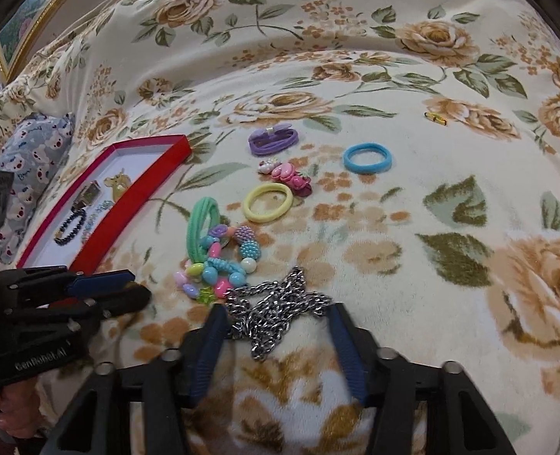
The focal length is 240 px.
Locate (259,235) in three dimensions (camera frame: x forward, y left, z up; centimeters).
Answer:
(16.4, 1.4, -0.6)

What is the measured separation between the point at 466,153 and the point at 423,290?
0.16 metres

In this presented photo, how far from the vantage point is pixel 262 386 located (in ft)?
0.30

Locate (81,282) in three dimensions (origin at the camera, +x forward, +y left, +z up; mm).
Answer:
(127, 146, -36)

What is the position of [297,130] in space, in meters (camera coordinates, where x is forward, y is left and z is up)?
(0.241, -0.019, 0.104)

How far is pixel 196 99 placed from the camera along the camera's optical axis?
1.373 ft

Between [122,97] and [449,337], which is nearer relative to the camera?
[449,337]

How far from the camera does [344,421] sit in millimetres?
72

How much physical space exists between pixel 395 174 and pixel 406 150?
0.04 metres

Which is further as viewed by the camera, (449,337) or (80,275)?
(80,275)

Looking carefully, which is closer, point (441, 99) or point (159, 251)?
point (159, 251)

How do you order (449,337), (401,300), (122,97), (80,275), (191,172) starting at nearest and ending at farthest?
(449,337), (401,300), (80,275), (191,172), (122,97)

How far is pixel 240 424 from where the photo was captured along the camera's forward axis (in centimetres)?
7.8

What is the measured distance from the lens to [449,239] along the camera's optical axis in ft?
0.40

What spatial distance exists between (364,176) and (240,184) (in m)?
0.10

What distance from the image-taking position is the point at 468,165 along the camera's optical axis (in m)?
0.16

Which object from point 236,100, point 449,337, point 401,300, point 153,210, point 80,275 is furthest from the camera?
point 236,100

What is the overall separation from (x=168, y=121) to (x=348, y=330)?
47.0 cm

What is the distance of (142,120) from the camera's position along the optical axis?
0.47m

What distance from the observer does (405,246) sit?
0.421 feet

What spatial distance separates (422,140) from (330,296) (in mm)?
183

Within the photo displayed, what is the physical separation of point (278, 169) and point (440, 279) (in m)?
0.15

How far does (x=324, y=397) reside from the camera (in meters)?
0.08
